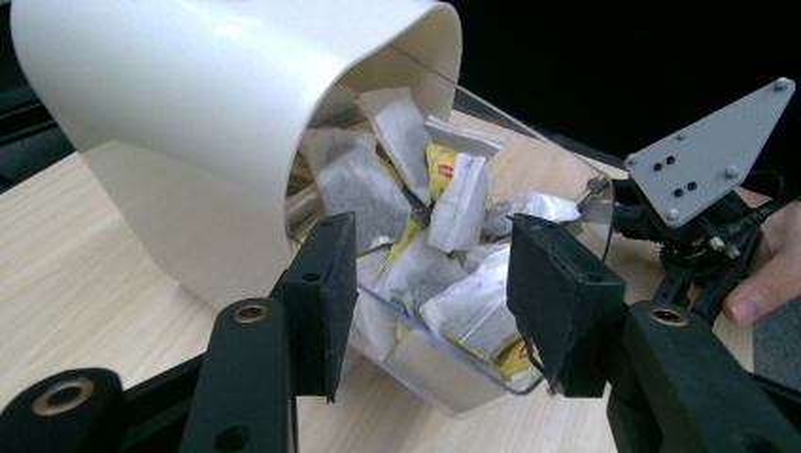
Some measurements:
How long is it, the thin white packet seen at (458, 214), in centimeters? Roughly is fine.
4 cm.
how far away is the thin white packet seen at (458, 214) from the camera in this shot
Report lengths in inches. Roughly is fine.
7 in.
